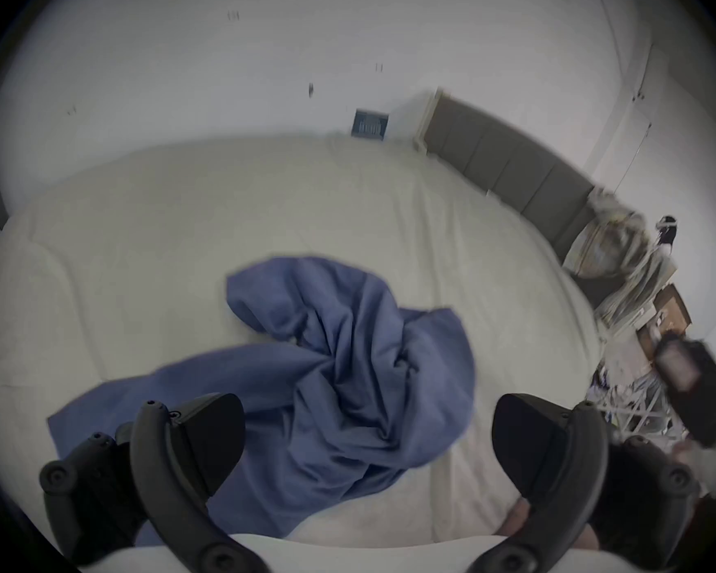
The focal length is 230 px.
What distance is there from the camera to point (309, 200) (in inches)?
17.26

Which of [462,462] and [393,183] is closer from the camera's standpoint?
[462,462]

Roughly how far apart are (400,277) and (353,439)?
0.827 ft

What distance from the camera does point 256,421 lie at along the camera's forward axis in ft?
0.623

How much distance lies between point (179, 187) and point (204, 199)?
9.4cm

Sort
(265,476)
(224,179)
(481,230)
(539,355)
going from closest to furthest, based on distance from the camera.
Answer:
(265,476), (539,355), (224,179), (481,230)

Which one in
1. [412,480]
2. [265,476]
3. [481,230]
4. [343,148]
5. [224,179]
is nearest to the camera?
[265,476]

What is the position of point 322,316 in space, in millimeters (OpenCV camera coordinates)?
(-38, 32, 246)

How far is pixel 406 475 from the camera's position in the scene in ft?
0.641

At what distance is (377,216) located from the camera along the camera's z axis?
457mm

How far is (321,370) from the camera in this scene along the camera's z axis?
21.5 cm

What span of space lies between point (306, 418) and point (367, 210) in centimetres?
39.7

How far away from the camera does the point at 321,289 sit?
264mm

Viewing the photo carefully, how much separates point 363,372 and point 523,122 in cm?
211.2

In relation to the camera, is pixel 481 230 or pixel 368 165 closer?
pixel 481 230

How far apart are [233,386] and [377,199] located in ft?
1.519

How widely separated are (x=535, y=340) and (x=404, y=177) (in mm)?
550

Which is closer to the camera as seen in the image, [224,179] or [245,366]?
[245,366]

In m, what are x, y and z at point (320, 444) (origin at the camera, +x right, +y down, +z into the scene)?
(-0.035, 0.141, 0.176)

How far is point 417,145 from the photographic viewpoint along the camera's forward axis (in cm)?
99.1

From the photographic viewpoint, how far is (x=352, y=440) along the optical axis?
17.3cm

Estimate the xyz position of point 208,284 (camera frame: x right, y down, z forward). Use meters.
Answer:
(-0.196, -0.002, 0.267)

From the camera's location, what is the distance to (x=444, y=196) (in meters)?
0.613
